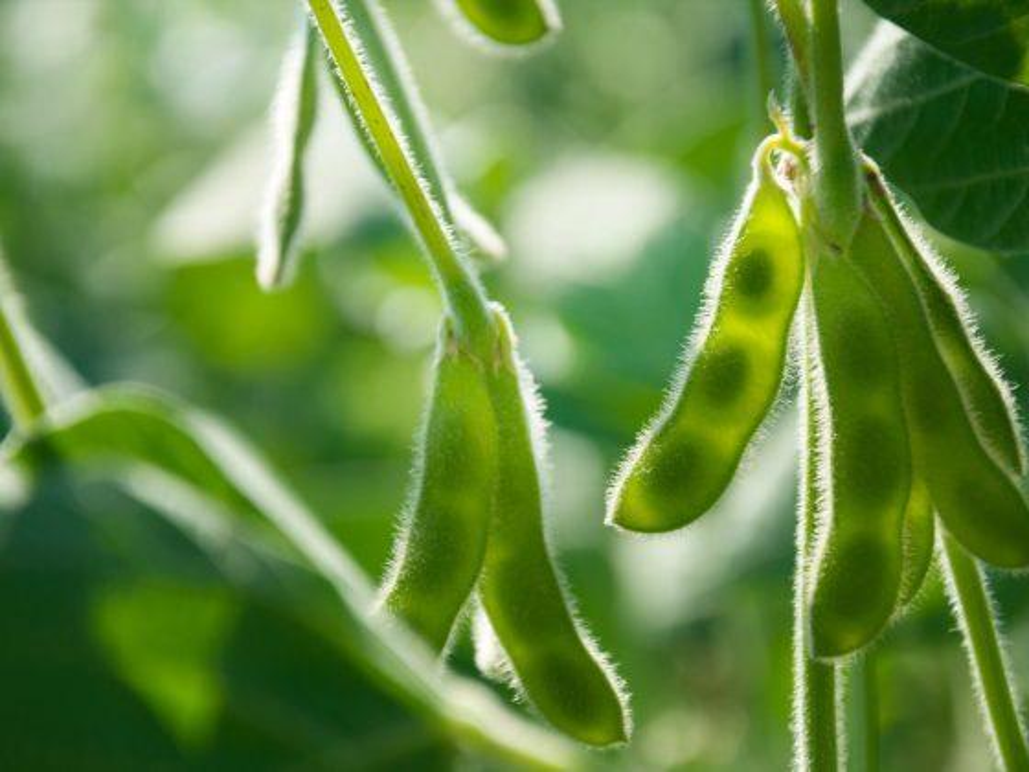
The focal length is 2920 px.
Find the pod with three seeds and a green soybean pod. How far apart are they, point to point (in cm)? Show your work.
Pod with three seeds: pixel (719, 370), depth ≈ 34.5 cm
Green soybean pod: pixel (535, 581), depth ≈ 35.2 cm
Offset across the image ≈ 3.3 cm
Depth offset = 35.2 - 34.5 = 0.7 cm
Distance = √(offset across the image² + depth offset²) = √(3.3² + 0.7²) = 3.4 cm
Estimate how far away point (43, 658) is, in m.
0.38
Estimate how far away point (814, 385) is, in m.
0.34
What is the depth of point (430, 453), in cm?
35.3
